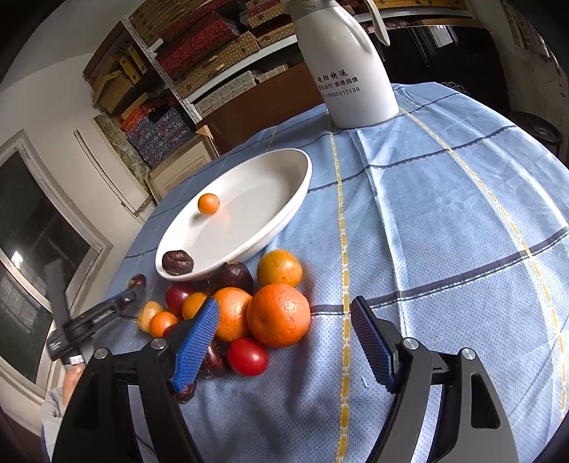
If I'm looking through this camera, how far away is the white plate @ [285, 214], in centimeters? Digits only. 19.6
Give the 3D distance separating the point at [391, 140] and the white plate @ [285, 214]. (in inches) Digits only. 8.2
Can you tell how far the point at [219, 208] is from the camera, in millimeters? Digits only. 356
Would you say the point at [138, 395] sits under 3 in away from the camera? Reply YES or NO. NO.
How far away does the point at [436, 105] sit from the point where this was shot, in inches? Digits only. 10.3
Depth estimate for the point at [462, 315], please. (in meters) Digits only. 0.099
